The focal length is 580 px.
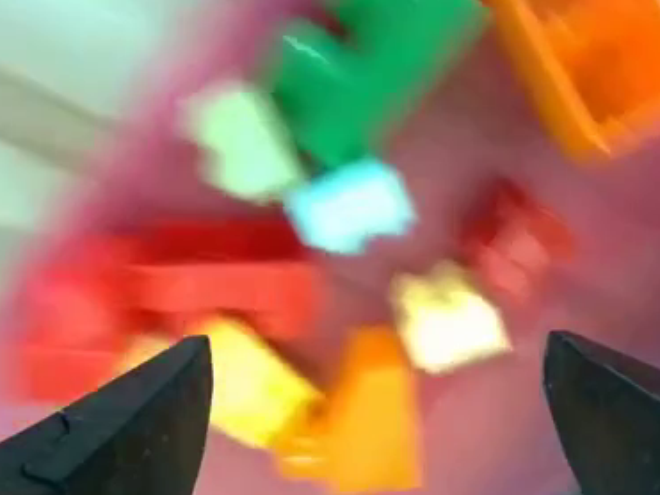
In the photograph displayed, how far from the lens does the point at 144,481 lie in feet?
0.244

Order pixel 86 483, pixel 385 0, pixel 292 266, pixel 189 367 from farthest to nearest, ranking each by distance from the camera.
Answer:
pixel 292 266
pixel 385 0
pixel 189 367
pixel 86 483

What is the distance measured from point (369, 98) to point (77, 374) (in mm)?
122

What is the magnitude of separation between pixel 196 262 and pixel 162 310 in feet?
0.070

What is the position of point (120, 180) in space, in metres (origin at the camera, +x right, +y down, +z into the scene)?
(-0.076, -0.024, 0.211)

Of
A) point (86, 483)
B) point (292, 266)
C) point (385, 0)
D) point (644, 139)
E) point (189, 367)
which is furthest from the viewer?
point (644, 139)

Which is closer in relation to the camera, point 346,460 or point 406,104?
point 406,104

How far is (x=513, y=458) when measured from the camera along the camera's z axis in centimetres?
25.3

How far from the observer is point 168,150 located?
20.7 centimetres

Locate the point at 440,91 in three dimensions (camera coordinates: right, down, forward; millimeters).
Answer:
(39, -54, 204)

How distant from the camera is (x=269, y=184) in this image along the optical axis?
7.03 inches

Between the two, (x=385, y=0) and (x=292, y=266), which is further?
(x=292, y=266)

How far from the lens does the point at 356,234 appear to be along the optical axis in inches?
7.44

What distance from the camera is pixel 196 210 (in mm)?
216

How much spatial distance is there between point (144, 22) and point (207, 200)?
6.3 cm

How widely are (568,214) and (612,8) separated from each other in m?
0.093

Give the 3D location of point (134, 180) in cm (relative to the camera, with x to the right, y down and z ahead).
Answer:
(-7.1, -2.4, 21.1)

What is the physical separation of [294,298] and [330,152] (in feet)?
0.174

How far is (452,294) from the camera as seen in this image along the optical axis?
0.678 feet

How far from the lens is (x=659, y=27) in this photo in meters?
0.148

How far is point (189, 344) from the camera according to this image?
0.099 metres

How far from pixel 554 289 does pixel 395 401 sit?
83 millimetres

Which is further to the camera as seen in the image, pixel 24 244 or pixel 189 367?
pixel 24 244
